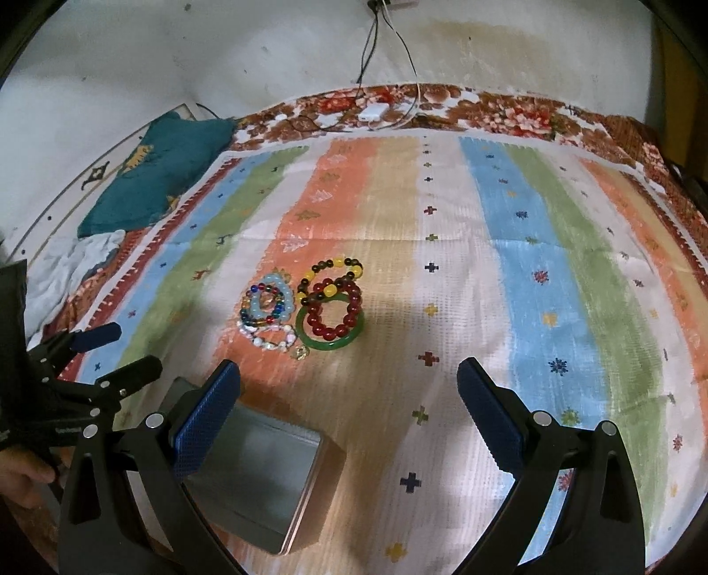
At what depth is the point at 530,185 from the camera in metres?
0.39

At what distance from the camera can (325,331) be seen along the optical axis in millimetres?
270

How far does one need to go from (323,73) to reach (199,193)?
65.0 centimetres

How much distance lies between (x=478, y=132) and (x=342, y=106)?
47.6 cm

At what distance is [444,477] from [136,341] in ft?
1.37

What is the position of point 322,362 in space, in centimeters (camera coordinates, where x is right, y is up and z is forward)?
(-2.9, -6.9, 25.3)

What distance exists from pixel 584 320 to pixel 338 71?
41.12 inches

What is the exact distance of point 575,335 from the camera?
214 millimetres

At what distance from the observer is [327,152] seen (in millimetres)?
583

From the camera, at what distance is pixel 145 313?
0.34 metres

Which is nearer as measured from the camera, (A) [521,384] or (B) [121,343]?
(A) [521,384]

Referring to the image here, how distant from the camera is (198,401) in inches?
2.96

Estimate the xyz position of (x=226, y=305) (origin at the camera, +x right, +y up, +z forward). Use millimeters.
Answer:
(-162, -20, 321)

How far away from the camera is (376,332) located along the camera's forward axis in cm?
26.5

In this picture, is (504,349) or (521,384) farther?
(504,349)

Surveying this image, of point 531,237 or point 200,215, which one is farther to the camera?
point 200,215

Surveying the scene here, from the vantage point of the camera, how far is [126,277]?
0.42 m
